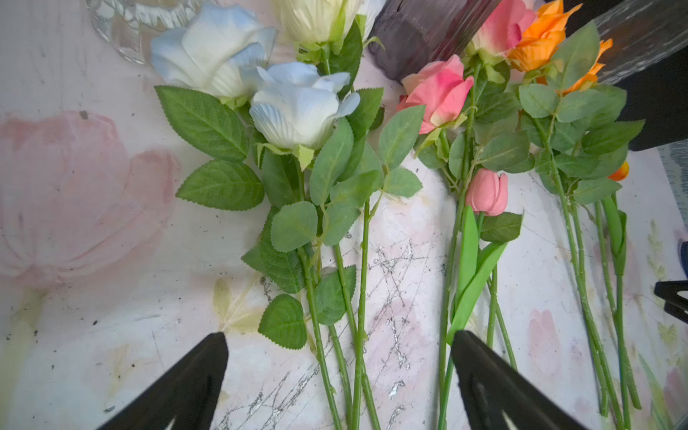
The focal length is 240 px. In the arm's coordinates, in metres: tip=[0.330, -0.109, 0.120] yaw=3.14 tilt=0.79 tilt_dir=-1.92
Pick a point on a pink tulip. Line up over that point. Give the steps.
Pink tulip: at (488, 189)
Where the gripper would land: (301, 315)
Gap right in the image: about 0.171 m
Gap up in the image: about 0.100 m
Image right, in the arm's axes = (cos(yaw), sin(yaw)) = (cos(3.14), sin(3.14)) = (-1.000, 0.002)
Image up, in the arm's axes = (-sin(yaw), cos(yaw)) = (-0.002, -1.000)
Move = gap right * image right + gap up * image up = 0.171 * (-1.000, 0.002) + 0.100 * (-0.002, -1.000) = (-0.171, -0.100) m
Target = tip + move = (0.330, -0.109) + (-0.171, -0.100) = (0.159, -0.209) m
Length of the move = sqrt((-0.171)^2 + (-0.100)^2) = 0.198 m
Lined up before the move (within 0.02 m)? 0.198 >= 0.02, so no
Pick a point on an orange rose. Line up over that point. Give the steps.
Orange rose: at (545, 33)
Where the gripper would land: (301, 315)
Gap right in the image: about 0.238 m
Gap up in the image: about 0.255 m
Image right, in the arm's axes = (cos(yaw), sin(yaw)) = (cos(3.14), sin(3.14)) = (-1.000, 0.002)
Image up, in the arm's axes = (-sin(yaw), cos(yaw)) = (-0.002, -1.000)
Move = gap right * image right + gap up * image up = 0.238 * (-1.000, 0.002) + 0.255 * (-0.002, -1.000) = (-0.239, -0.255) m
Target = tip + move = (0.330, -0.109) + (-0.239, -0.255) = (0.091, -0.364) m
Length of the move = sqrt((-0.239)^2 + (-0.255)^2) = 0.349 m
Lined up before the move (within 0.02 m)? 0.349 >= 0.02, so no
